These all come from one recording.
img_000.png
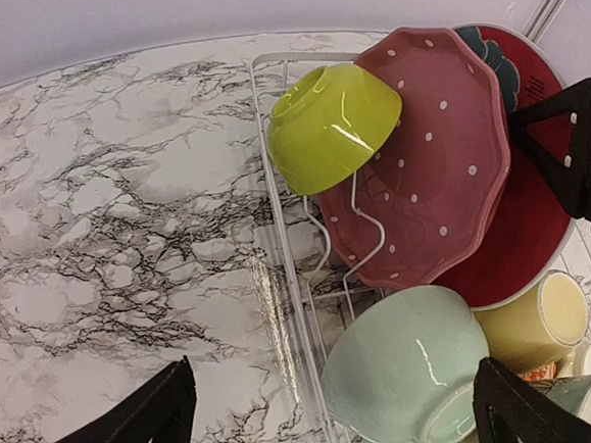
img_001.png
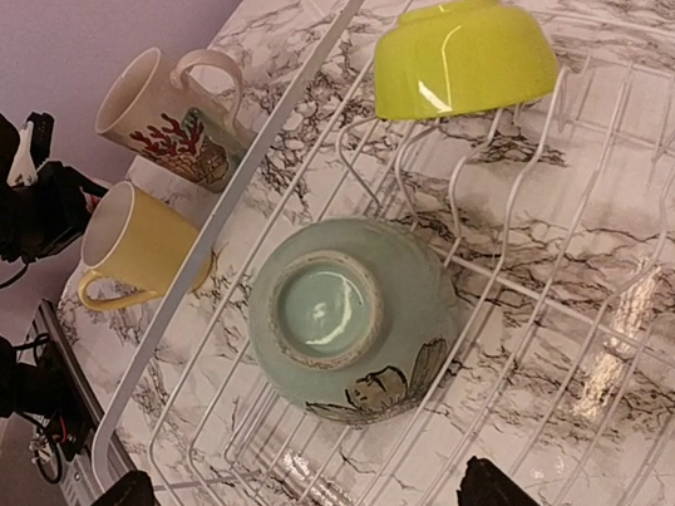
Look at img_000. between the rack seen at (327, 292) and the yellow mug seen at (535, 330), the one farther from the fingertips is the rack.
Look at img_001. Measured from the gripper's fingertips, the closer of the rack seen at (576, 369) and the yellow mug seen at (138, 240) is the rack.
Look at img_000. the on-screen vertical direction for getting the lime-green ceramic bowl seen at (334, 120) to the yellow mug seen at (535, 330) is down
